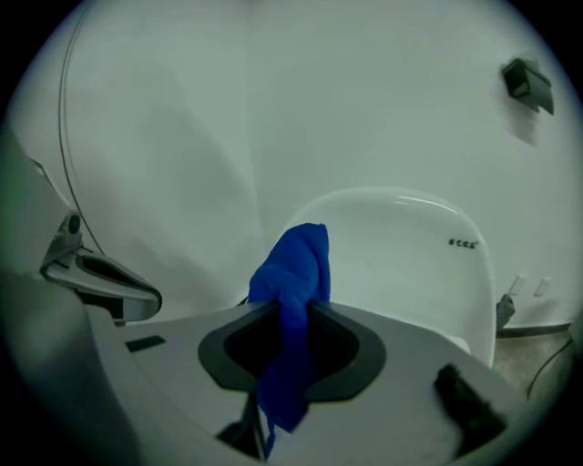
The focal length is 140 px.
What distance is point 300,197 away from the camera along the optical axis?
0.561 m

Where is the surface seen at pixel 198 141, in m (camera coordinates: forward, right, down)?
(0.393, -0.348, -0.334)

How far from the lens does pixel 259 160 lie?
1.933 feet

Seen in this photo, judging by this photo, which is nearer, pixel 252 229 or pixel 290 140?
pixel 290 140

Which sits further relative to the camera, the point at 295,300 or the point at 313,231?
the point at 313,231

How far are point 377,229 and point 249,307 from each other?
192 mm

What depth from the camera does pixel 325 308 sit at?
3.30 inches

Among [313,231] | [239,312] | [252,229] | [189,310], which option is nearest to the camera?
[239,312]

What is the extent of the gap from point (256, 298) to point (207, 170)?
1.768 ft

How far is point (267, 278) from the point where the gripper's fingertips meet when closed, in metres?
0.020

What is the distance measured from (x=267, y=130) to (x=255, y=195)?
0.311 metres

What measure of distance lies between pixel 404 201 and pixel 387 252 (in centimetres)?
7.9

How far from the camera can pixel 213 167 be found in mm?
471

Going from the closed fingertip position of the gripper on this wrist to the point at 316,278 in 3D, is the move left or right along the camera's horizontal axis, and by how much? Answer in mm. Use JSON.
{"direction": "right", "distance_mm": 27}

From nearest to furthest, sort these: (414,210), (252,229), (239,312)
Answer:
1. (239,312)
2. (414,210)
3. (252,229)

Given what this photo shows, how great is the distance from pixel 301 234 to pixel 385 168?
418 mm

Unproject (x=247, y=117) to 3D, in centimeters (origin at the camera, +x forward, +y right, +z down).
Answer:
(52.4, -21.5, -54.2)

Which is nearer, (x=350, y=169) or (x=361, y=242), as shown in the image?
(x=361, y=242)

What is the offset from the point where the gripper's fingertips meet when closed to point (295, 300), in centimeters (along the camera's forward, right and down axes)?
(-1.1, 0.9, -0.2)

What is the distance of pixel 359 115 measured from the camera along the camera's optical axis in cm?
33.1

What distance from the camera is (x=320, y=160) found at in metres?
0.459

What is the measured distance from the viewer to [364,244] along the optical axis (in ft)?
0.637

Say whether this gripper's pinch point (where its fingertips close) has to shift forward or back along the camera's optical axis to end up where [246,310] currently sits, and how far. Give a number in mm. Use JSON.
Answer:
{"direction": "back", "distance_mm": 26}

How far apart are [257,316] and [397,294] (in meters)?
0.209

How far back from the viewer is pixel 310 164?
1.583 feet

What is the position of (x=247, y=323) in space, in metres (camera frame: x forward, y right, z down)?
(0.063, -0.024, 0.049)

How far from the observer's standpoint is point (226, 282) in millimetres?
612
